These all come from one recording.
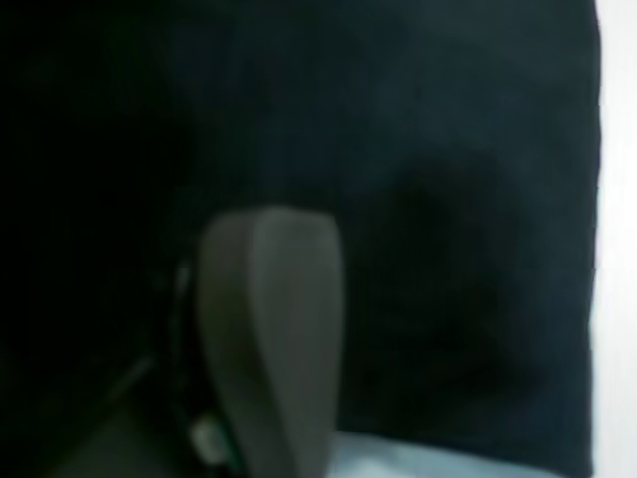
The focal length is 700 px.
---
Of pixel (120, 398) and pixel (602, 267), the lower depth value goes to pixel (120, 398).
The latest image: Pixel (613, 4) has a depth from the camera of 22 cm.
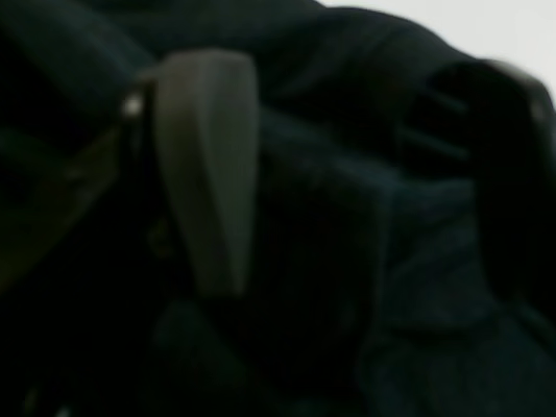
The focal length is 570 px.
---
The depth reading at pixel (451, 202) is 14 cm.
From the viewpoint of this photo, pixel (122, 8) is 15 cm away.
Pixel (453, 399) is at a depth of 13 cm.
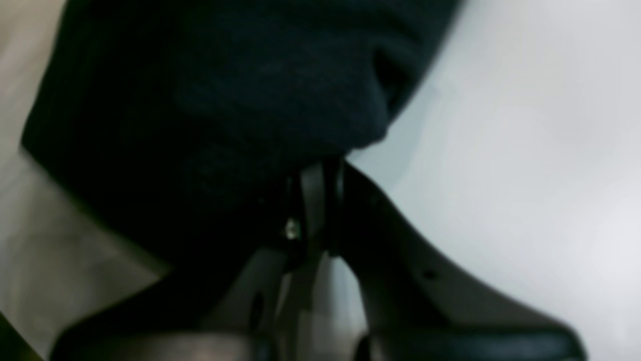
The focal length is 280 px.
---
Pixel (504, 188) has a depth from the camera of 10 cm.
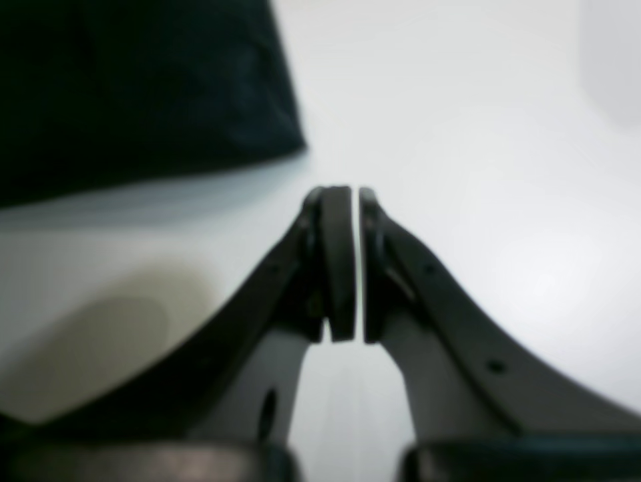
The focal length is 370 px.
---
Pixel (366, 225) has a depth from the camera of 9 cm.
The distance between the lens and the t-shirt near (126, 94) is 20 cm.
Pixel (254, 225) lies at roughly 19 cm from the camera.
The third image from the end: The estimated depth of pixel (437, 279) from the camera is 13 cm.
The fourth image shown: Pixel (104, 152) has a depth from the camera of 19 cm.
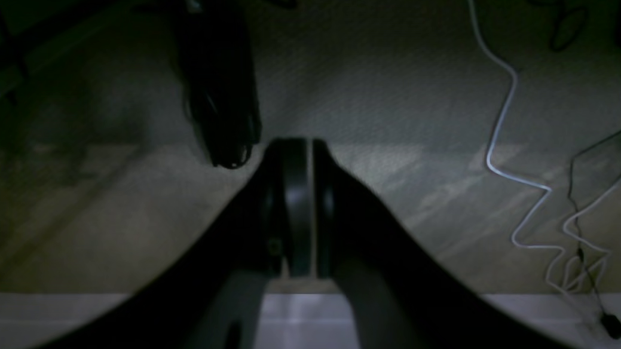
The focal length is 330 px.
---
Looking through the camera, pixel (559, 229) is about 86 cm away.
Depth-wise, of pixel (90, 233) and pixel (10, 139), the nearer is pixel (10, 139).
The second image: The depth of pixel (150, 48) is 15 cm.
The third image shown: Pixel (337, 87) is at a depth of 10 cm.
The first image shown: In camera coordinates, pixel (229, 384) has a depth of 9 cm.
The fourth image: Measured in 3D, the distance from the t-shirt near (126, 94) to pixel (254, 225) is 10 cm.
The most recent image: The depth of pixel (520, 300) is 104 cm.
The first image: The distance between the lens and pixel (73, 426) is 7 cm.
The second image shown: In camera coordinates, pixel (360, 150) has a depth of 14 cm.
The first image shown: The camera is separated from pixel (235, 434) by 9 cm.
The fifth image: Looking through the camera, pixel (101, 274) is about 86 cm away.
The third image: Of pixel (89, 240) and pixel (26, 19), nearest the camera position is pixel (89, 240).
